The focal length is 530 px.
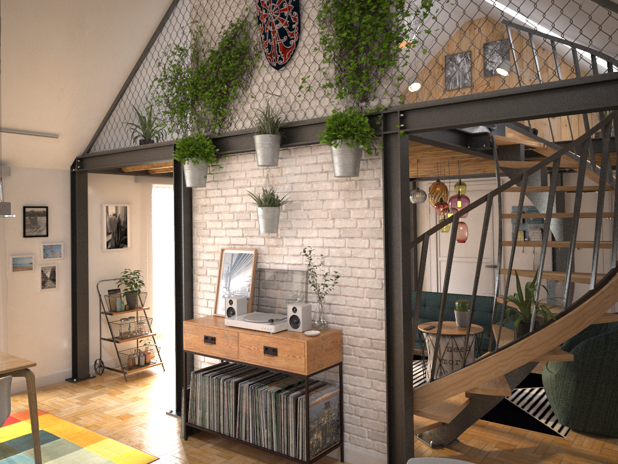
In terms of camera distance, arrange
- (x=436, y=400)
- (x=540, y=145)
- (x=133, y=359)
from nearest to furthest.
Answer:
1. (x=436, y=400)
2. (x=540, y=145)
3. (x=133, y=359)

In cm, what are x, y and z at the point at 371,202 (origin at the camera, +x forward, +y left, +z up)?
(381, -45, 5)

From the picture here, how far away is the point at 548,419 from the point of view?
4653 millimetres

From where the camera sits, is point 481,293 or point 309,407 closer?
point 309,407

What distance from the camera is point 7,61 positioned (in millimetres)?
4661

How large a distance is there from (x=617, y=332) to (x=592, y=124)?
3.95 meters

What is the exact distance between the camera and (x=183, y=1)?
5016 mm

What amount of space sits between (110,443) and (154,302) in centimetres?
279

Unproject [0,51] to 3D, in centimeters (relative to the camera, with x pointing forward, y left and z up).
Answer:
(456, 263, 135)

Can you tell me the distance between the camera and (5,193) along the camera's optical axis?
5.56 m

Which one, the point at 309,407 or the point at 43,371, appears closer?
the point at 309,407

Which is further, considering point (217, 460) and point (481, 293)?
point (481, 293)

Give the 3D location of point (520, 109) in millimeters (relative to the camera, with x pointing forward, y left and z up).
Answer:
(3153, -1247, 587)

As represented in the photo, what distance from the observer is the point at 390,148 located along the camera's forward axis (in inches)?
145

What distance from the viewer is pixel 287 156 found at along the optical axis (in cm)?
428

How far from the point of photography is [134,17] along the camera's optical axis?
5.00 metres

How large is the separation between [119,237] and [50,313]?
1.17 meters

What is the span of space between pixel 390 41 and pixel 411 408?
248 cm

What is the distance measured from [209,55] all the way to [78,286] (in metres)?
3.08

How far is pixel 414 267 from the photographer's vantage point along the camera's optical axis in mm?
8635

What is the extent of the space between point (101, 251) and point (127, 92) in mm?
1973

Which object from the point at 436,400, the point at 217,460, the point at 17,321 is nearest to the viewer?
the point at 436,400

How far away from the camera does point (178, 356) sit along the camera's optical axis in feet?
16.4
